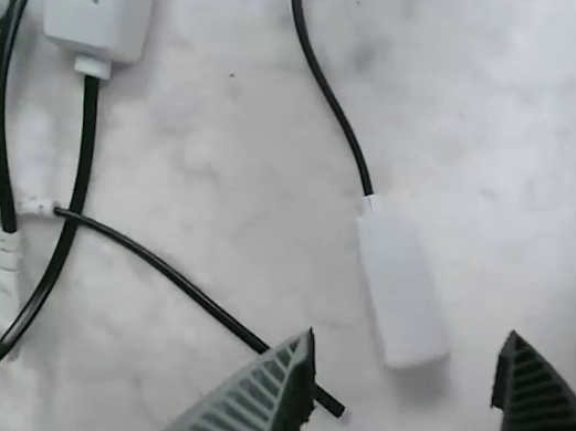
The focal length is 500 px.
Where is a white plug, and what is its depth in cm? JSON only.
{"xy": [98, 23], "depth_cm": 16.8}
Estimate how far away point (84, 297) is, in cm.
19.8
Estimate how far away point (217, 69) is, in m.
0.183
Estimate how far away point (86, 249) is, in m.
0.196
